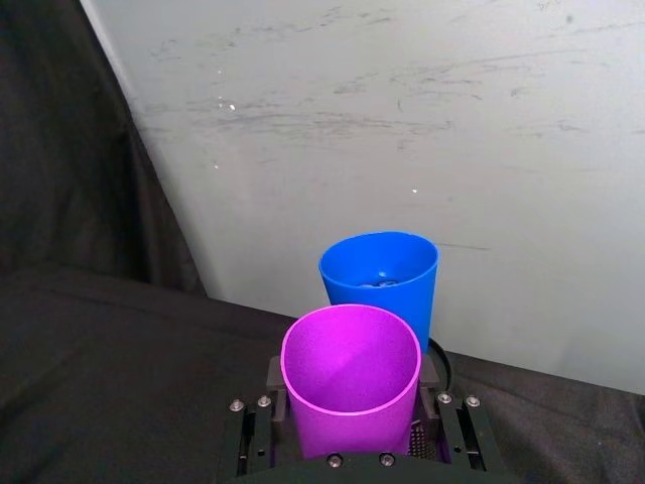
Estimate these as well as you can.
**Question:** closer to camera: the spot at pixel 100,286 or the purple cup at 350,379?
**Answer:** The purple cup at 350,379 is the nearer one.

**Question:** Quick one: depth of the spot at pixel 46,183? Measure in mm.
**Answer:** I'd estimate 685mm.

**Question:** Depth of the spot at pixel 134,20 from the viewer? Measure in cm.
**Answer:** Roughly 70.1cm from the viewpoint.

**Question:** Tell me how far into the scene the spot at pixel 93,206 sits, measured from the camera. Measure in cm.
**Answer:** That's 75.5cm.

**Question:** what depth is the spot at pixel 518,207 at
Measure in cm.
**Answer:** 53.8cm, roughly.

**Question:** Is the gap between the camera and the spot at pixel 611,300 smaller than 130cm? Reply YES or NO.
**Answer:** YES

